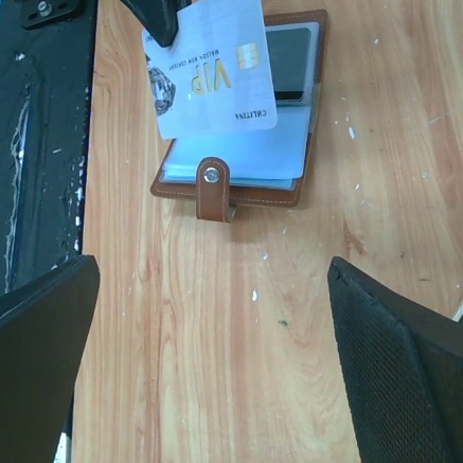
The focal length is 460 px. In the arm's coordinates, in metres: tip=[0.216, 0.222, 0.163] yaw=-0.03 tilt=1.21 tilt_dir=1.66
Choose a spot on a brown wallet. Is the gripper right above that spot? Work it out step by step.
Brown wallet: at (215, 194)
Spot straight below the gripper: (291, 314)
Offset right in the image ~ -0.036 m
Offset up in the image ~ 0.069 m
Image right, in the arm's axes = (cos(yaw), sin(yaw)) = (cos(-0.03), sin(-0.03)) = (1.000, -0.030)
Image up, in the arm's axes = (-sin(yaw), cos(yaw)) = (0.030, 1.000)
Move = offset right * image right + offset up * image up = -0.036 * (1.000, -0.030) + 0.069 * (0.030, 1.000) = (-0.034, 0.070) m
Target = tip + move = (0.216, 0.222) + (-0.034, 0.070) = (0.182, 0.292) m
Distance to move = sqrt((-0.034)**2 + 0.070**2) = 0.078 m
Lined up (within 0.02 m)? 0.078 >= 0.02, so no
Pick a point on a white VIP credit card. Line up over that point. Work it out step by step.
White VIP credit card: at (209, 72)
Spot straight below the gripper: (291, 314)
Offset right in the image ~ -0.006 m
Offset up in the image ~ 0.086 m
Image right, in the arm's axes = (cos(yaw), sin(yaw)) = (cos(-0.03), sin(-0.03)) = (1.000, -0.030)
Image up, in the arm's axes = (-sin(yaw), cos(yaw)) = (0.030, 1.000)
Move = offset right * image right + offset up * image up = -0.006 * (1.000, -0.030) + 0.086 * (0.030, 1.000) = (-0.003, 0.086) m
Target = tip + move = (0.216, 0.222) + (-0.003, 0.086) = (0.213, 0.308) m
Distance to move = sqrt((-0.003)**2 + 0.086**2) = 0.086 m
Lined up to begin with (within 0.02 m)? 0.086 >= 0.02, so no
